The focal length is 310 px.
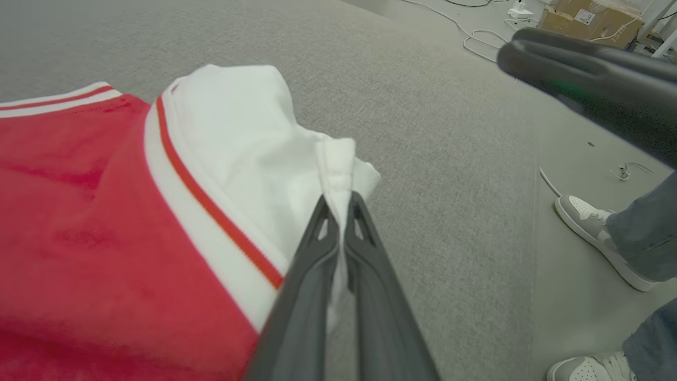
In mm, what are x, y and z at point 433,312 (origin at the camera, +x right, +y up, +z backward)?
(47, -61, -155)

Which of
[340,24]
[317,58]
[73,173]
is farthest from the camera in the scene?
[340,24]

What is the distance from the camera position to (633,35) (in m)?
1.840

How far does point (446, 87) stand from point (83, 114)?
0.995 feet

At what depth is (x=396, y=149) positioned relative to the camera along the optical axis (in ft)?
0.734

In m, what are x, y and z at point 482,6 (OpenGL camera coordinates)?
(1.005, 1.284, -2.118)

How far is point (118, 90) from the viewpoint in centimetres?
18.6

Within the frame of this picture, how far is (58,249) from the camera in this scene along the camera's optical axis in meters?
0.103

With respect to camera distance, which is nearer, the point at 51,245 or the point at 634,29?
the point at 51,245

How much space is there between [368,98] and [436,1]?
2143mm

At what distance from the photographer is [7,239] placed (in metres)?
0.102

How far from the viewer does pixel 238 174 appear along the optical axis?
0.119 m

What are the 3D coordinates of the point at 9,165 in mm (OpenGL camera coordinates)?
(-142, 11, -123)

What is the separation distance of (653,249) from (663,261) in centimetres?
3.3

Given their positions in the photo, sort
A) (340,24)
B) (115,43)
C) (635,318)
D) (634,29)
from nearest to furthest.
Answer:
(115,43), (340,24), (635,318), (634,29)

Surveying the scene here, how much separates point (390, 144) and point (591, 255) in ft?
2.757

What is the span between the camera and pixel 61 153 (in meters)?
0.134

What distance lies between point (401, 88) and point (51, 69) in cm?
26.7

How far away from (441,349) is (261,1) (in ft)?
1.313

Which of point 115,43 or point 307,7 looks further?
point 307,7

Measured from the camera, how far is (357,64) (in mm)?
297

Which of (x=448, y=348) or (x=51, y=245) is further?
(x=448, y=348)

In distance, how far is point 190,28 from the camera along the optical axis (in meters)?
0.270
